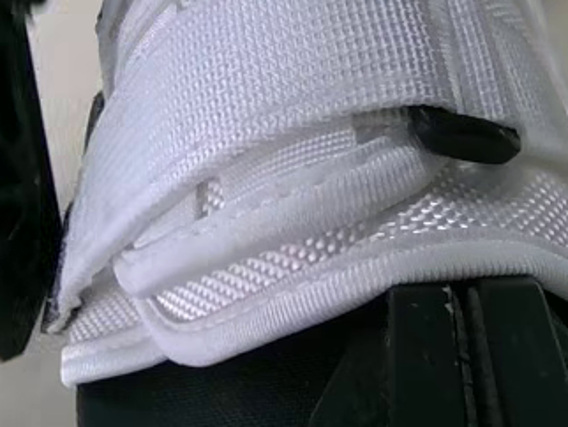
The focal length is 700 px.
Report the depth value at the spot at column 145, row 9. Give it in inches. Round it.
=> I'd estimate 4 inches.
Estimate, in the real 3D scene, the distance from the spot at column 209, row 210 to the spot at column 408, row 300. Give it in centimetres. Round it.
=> Looks like 3 centimetres.
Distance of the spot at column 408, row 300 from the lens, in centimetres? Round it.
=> The spot at column 408, row 300 sits about 7 centimetres away.
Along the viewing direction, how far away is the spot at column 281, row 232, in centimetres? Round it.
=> The camera is 8 centimetres from the spot at column 281, row 232.
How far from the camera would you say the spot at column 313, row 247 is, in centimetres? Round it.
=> Close to 8 centimetres.
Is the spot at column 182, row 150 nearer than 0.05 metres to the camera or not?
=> no
